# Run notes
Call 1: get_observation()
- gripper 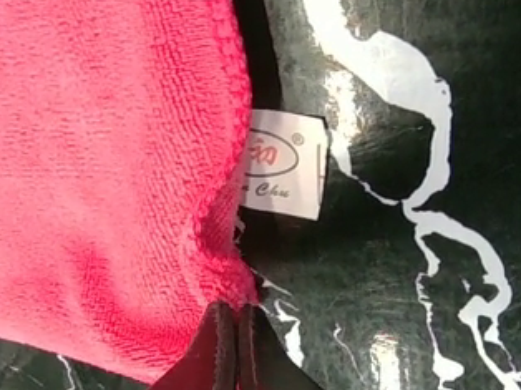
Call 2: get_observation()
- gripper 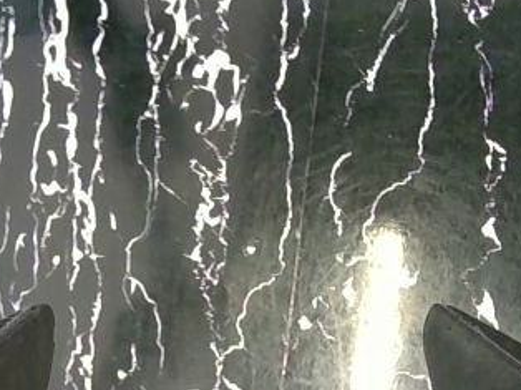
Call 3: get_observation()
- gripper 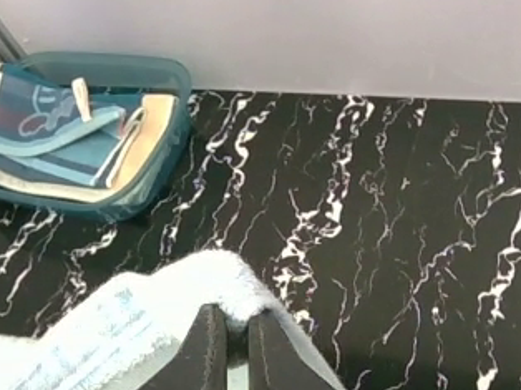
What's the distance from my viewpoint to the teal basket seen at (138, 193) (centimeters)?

80.8 cm

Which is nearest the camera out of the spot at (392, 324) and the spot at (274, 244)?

the spot at (392, 324)

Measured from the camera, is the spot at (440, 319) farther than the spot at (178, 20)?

no

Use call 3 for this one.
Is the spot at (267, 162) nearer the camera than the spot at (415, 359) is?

no

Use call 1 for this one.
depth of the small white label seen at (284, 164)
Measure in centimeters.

14.2 cm

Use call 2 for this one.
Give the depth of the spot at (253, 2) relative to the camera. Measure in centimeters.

34.7 cm

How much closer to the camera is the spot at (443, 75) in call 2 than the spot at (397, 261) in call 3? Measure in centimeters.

38.9 cm

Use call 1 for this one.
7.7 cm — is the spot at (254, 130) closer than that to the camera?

no

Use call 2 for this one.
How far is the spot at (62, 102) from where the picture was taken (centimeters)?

42.5 cm

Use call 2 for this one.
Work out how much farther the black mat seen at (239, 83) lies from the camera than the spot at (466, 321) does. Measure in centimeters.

22.4 cm

